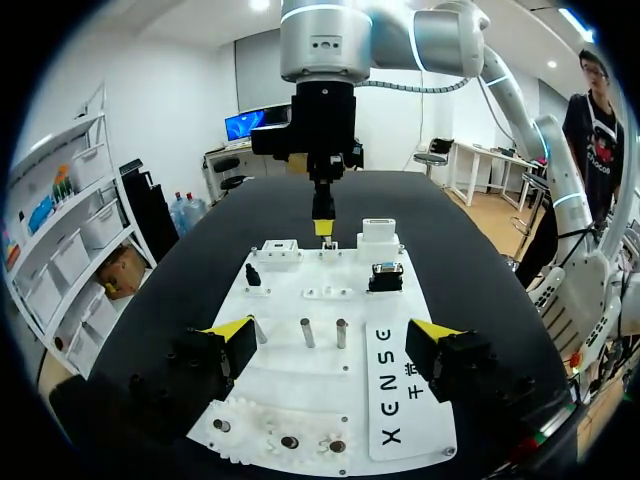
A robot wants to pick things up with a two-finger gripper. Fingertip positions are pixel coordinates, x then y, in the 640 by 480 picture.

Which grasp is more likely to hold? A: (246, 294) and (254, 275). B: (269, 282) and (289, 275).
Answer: A

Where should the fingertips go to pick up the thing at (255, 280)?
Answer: [[245, 288], [264, 280]]

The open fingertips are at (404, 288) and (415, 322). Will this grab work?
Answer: No

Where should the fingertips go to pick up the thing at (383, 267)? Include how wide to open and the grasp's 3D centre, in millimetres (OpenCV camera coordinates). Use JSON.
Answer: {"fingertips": [[360, 284], [408, 285]], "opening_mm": 59, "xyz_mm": [64, 47, 239]}

